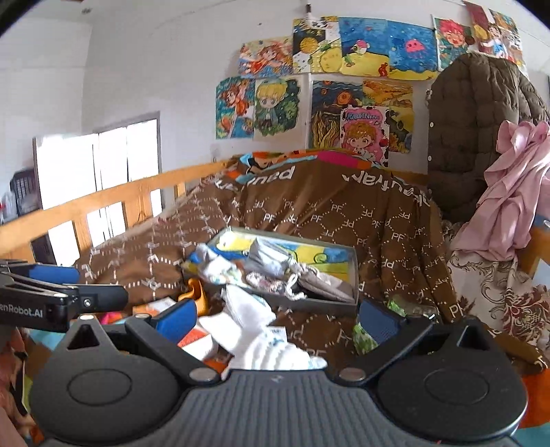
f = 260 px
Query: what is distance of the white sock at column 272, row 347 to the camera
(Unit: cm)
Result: 31.5
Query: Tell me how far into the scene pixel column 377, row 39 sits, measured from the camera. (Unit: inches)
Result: 36.3
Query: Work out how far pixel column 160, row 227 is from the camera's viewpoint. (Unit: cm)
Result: 65.6
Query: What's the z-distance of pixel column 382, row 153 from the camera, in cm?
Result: 113.0
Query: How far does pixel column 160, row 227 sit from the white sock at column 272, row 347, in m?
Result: 0.500
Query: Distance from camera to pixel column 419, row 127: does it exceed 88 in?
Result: No.
